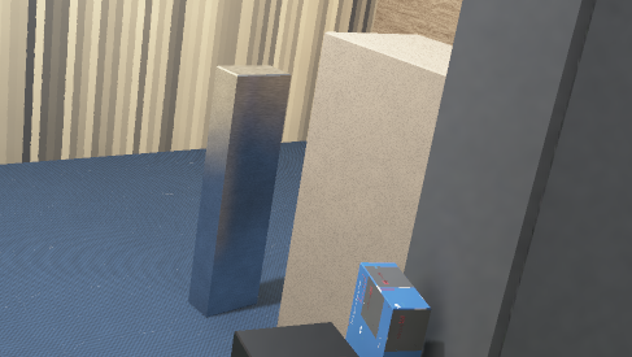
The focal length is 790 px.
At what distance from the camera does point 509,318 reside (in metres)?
0.558

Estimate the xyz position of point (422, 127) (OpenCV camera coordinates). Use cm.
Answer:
(24.7, -11.7, 181.1)

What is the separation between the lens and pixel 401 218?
1.892 m

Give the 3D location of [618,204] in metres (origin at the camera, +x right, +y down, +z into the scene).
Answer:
(0.207, 0.018, 0.529)

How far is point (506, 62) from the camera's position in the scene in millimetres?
619

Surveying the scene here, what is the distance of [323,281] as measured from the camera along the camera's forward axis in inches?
84.05

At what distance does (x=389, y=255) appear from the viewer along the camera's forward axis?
193.5 centimetres

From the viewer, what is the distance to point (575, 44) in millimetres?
493

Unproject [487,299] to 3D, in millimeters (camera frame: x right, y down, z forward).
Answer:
(130, 91, 588)

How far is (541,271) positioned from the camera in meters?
0.544

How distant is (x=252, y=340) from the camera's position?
0.386 m

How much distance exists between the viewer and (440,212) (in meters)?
0.765
